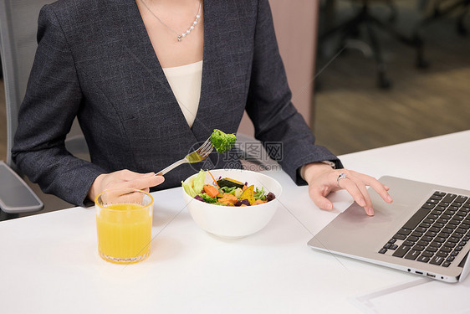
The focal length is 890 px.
The real-world width of the glass of orange juice near column 124, row 224 is close to 0.09 metres.
Seen from the camera, the fork near column 191, row 157 lies at a depth of 1.53 metres.
From the lens, the white ceramic bowl near column 234, row 213 is about 1.42 metres away.
The breadth of the white ceramic bowl near column 234, row 213 is about 0.15 metres.
